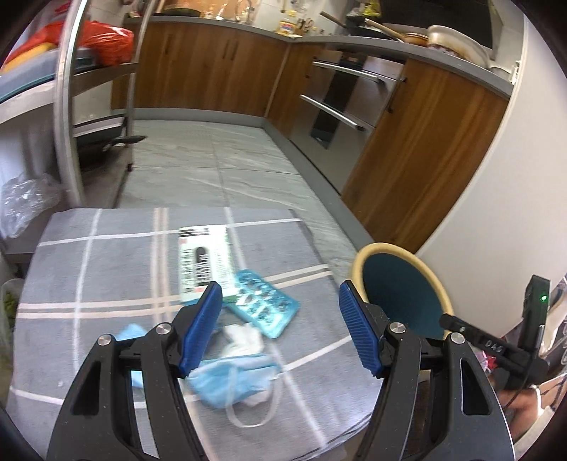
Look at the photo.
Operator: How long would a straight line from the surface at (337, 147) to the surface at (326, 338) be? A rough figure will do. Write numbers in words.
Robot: eight hundred four millimetres
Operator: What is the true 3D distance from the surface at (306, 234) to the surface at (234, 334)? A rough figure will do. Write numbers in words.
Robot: two hundred thirty-six millimetres
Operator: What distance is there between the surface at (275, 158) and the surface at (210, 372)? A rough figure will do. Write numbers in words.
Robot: one thousand one hundred eighty-eight millimetres
